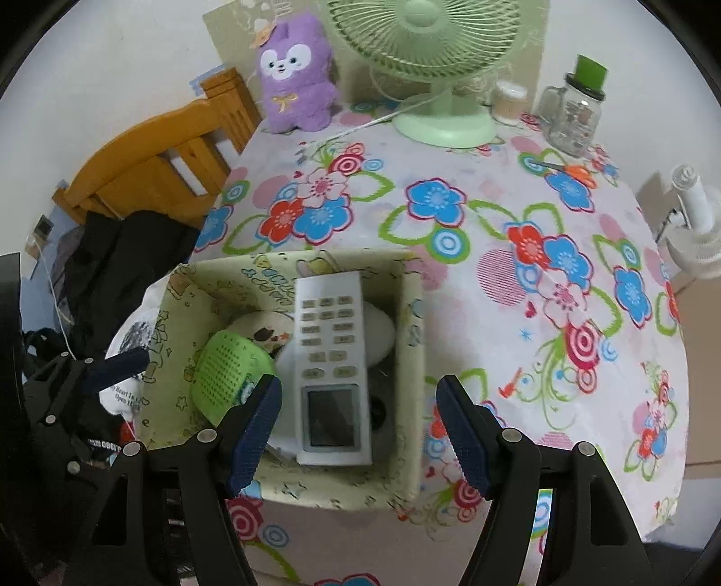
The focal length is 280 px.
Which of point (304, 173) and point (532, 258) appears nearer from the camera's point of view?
point (532, 258)

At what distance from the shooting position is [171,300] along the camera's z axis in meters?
0.190

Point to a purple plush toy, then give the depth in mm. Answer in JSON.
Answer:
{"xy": [298, 95], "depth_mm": 337}

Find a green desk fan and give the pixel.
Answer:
[442,68]

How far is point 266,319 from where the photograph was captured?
9.76 inches

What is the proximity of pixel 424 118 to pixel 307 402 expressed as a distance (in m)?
0.418

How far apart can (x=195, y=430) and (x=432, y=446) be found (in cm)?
20.7

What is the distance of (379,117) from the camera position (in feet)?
1.297

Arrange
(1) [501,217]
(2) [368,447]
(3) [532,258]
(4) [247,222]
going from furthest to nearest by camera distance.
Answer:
(4) [247,222] → (1) [501,217] → (3) [532,258] → (2) [368,447]

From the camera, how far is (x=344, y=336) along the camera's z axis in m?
0.165

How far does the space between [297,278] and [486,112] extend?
428mm

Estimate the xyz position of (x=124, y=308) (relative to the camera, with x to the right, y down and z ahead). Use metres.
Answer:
(-0.612, -0.001, 0.537)

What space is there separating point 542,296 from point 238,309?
0.307 meters

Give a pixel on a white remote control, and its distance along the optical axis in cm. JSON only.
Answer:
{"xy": [331, 361], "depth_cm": 16.2}

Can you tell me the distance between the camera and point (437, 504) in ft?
0.609

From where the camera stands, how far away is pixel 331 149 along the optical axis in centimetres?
37.1

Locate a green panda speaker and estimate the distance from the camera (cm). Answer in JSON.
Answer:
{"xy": [228, 374], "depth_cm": 18.9}

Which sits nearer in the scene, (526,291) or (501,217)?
(526,291)

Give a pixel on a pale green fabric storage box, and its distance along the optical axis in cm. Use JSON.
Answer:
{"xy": [412, 343], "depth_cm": 14.7}

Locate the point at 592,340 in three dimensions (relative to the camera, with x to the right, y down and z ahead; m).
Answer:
(0.245, 0.033, 0.212)

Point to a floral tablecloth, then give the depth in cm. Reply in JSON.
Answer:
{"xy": [518, 226], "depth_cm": 27.5}

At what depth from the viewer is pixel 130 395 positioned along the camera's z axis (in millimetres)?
355

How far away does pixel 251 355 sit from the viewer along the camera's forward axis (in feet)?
0.613
